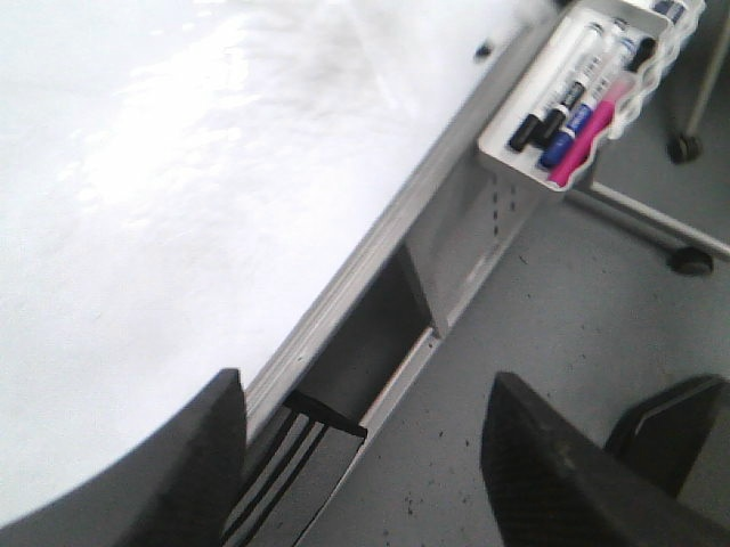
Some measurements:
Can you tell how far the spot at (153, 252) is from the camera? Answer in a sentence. Its depth is about 25.6 cm.
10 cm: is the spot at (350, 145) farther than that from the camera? yes
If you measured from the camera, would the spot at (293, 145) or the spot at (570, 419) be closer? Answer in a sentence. The spot at (293, 145) is closest.
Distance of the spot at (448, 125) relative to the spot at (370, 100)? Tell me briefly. Straight line: 5.3 cm.
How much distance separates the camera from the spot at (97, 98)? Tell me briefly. Roughly 23.6 cm.
